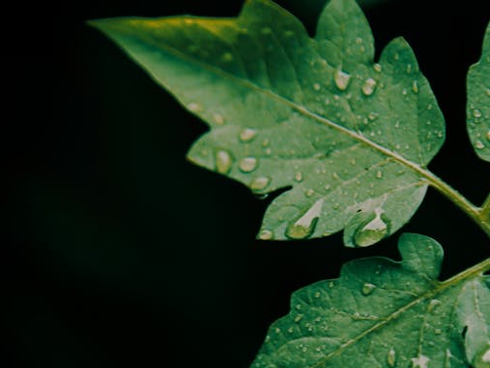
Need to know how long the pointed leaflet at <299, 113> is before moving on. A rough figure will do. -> 5 centimeters
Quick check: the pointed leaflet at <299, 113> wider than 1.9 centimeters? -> yes
